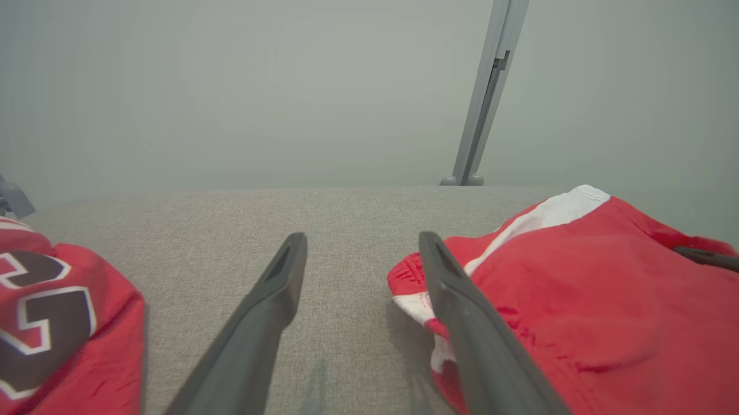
| Distance (the grey post near <485, 98>, the spot at pixel <79, 85>) | 0.759 meters |
| depth to the grey post near <485, 98> | 0.588 meters |
| distance camera to the spot at pixel <299, 89> | 0.524 meters |
| depth of the spot at pixel <568, 91> | 0.593 meters |
| the spot at pixel <394, 30> camera range | 0.488 meters |
| measured depth of the spot at pixel <79, 85> | 0.465 meters |
| the spot at pixel <369, 370> depth estimate | 0.152 meters |
